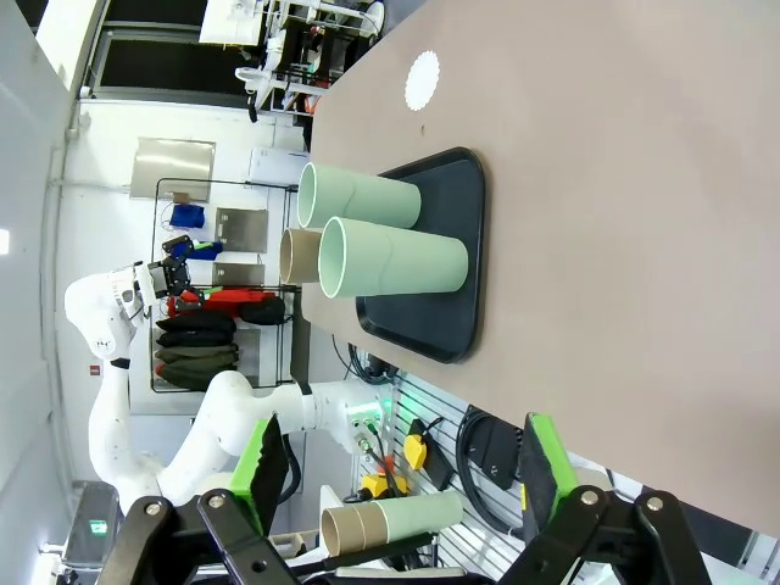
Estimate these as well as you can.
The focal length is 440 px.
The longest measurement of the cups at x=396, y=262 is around 17.4 cm.
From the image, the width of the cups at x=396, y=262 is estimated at 7.2 cm.
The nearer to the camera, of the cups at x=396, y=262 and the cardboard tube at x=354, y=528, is the cups.
